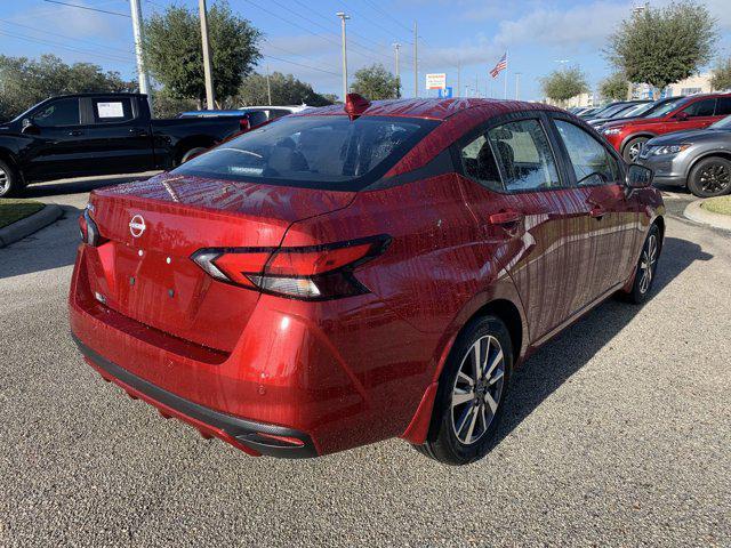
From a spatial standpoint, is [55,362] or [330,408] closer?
[330,408]

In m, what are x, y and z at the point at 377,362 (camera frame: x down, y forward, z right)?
(0.31, 2.03, 0.04)

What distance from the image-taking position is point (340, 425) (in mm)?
2014

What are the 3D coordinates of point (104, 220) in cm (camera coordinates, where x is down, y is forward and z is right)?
(-23, 246, -112)

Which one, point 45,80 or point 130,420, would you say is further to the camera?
point 45,80

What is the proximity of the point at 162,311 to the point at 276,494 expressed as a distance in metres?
0.93

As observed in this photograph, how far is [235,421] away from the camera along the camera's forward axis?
1.98m

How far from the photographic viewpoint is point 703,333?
4.24 m

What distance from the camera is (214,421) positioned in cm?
204

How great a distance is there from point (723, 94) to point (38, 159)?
52.5 ft

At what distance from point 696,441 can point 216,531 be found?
2.31 meters

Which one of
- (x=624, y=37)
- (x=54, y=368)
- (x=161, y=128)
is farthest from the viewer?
(x=624, y=37)

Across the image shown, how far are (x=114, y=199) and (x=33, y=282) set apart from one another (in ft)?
12.5

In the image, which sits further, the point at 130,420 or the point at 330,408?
the point at 130,420

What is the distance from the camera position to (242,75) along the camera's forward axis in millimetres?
26625

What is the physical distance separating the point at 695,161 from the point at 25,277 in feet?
35.4

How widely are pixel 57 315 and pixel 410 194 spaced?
3580 mm

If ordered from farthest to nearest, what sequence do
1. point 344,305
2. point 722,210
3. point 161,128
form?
1. point 161,128
2. point 722,210
3. point 344,305

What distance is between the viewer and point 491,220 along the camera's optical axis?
2.53 metres

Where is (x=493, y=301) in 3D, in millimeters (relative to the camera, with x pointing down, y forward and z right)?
(125, 2570, 576)

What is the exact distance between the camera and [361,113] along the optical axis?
3.02m

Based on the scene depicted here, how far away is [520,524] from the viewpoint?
2277 mm

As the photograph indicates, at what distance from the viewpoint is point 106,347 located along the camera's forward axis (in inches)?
94.6
